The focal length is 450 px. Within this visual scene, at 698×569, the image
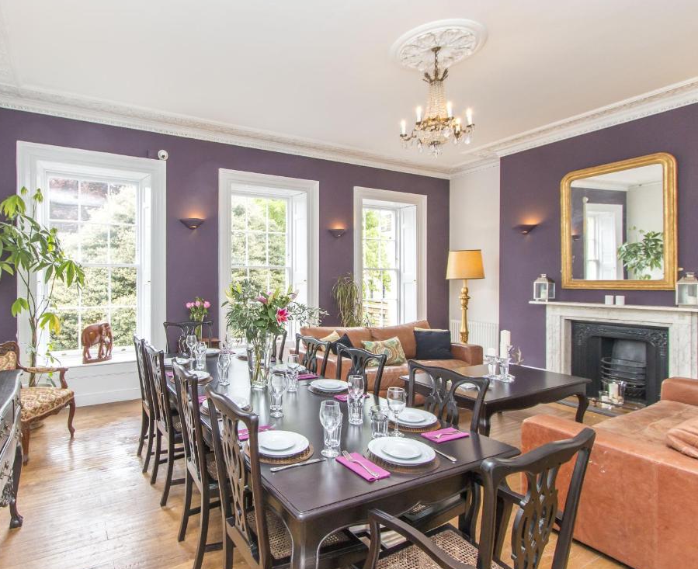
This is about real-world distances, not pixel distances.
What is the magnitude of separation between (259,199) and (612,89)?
406 centimetres

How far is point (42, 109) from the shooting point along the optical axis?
14.5 feet

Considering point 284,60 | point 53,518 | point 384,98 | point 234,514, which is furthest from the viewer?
point 384,98

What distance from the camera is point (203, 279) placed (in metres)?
5.28

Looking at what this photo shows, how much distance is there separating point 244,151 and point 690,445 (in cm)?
507

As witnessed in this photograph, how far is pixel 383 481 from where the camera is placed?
1.50 m

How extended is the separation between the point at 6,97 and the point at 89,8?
6.49 ft

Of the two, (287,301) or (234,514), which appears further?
(287,301)

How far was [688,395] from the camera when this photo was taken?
3.41 m

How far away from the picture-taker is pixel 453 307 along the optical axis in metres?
7.17

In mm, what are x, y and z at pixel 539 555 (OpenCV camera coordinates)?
(561, 799, 1341)

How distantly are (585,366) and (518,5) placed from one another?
3840 mm

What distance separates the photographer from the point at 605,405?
4.64 m

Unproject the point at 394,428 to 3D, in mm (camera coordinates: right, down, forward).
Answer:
(201, 628, 1992)

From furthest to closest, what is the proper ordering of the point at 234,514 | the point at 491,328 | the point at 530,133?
1. the point at 491,328
2. the point at 530,133
3. the point at 234,514

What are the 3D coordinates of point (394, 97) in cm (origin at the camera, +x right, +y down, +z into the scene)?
(44, -181, 436)

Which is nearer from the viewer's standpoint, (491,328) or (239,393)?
(239,393)

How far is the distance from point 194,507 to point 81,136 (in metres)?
3.83

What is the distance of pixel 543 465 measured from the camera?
1242mm

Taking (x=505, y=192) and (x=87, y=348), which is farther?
(x=505, y=192)

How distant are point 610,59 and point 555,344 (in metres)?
3.02

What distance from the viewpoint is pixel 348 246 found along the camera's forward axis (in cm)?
630

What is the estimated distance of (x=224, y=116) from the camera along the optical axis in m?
4.91
